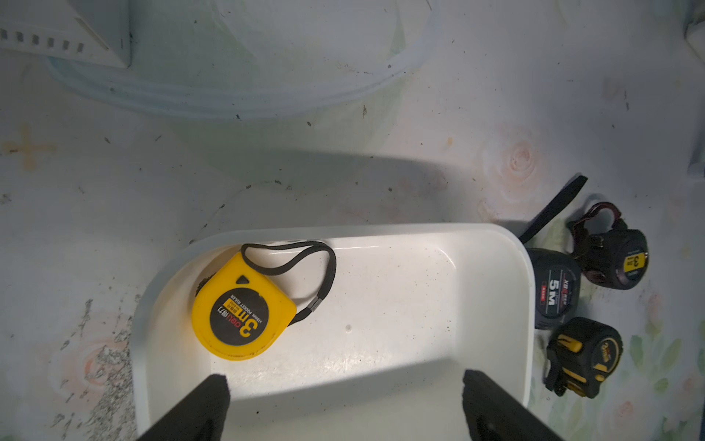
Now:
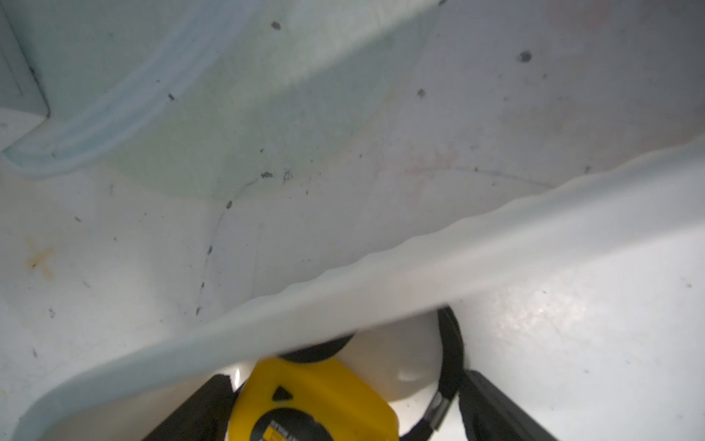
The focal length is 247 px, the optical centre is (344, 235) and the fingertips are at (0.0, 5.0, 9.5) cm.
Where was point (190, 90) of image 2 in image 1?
[252, 121]
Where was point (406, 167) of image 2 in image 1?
[343, 209]
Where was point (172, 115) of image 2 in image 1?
[233, 125]
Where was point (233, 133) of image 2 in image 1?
[267, 154]
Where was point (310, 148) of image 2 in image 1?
[305, 180]
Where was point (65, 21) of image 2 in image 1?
[182, 36]
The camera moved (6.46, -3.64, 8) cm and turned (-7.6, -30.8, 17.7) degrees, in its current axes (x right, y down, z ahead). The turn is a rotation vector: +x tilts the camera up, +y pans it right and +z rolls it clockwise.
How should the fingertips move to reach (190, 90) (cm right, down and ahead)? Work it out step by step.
Match in image 1: (252, 121)
Lens distortion: small
Without the rotation = (252, 121) rotated by (7.6, 30.8, -17.7) degrees = (351, 104)
Disparity in x = 351 - 190 = 161 px
Pixels from centre = 351 - 344 = 7 px
Depth = (focal length · move right - pixels from centre · move ahead) / disparity = (247 · 6.46 - 7 · 8) / 161 = (1595.62 - 56) / 161 = 1539.62 / 161 = 9.6 cm
Right of the camera ≈ -6.0 cm
Down from the camera ≈ -5.3 cm
From the fingertips = (right, down, depth) - fingertips = (-6.0, -5.3, 9.6) - (0.0, 5.0, 9.5) = (-6.0, -10.3, 0.1) cm
Would the fingertips close on that exact spot? no
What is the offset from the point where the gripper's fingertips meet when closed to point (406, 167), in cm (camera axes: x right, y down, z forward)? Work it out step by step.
Match in image 1: (343, 209)
Lens distortion: small
Without the rotation = (343, 209) rotated by (7.6, 30.8, -17.7) degrees = (473, 147)
Disparity in x = 473 - 406 = 67 px
Pixels from centre = 473 - 344 = 129 px
Depth = (focal length · move right - pixels from centre · move ahead) / disparity = (247 · 6.46 - 129 · 8) / 67 = (1595.62 - 1032) / 67 = 563.62 / 67 = 8.4 cm
Right of the camera = (x - centre x) · depth / focal length = (406 - 344) · 8.4 / 247 = 2.1 cm
Down from the camera = (y - centre y) · depth / focal length = (167 - 235) · 8.4 / 247 = -2.3 cm
From the fingertips = (right, down, depth) - fingertips = (2.1, -2.3, 8.4) - (0.0, 5.0, 9.5) = (2.1, -7.3, -1.1) cm
Would the fingertips close on that exact spot? no
